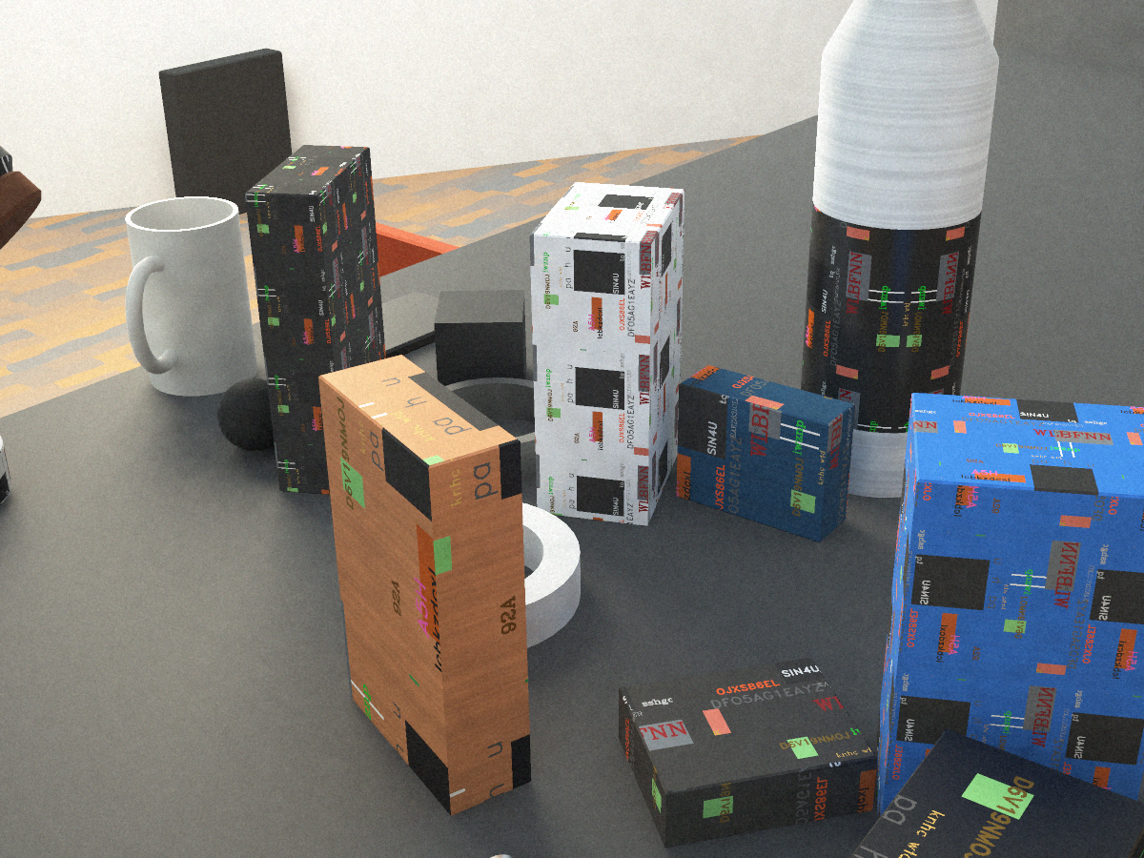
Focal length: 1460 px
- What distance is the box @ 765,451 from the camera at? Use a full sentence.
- The camera is separated from the box @ 765,451 by 76.1 centimetres.
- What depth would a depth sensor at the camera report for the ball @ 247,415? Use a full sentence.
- From where the picture was taken, the ball @ 247,415 is about 83.9 centimetres away.
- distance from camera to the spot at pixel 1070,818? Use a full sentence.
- Looking through the camera, the spot at pixel 1070,818 is about 46.9 centimetres away.
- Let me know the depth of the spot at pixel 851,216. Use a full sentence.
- The camera sees the spot at pixel 851,216 at a depth of 74.5 centimetres.
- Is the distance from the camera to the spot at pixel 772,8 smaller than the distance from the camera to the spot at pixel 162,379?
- nope
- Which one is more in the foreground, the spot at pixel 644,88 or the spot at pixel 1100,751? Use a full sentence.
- Of the spot at pixel 644,88 and the spot at pixel 1100,751, the one in front from the camera's view is the spot at pixel 1100,751.
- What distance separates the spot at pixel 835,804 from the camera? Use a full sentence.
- The camera is separated from the spot at pixel 835,804 by 57.3 centimetres.
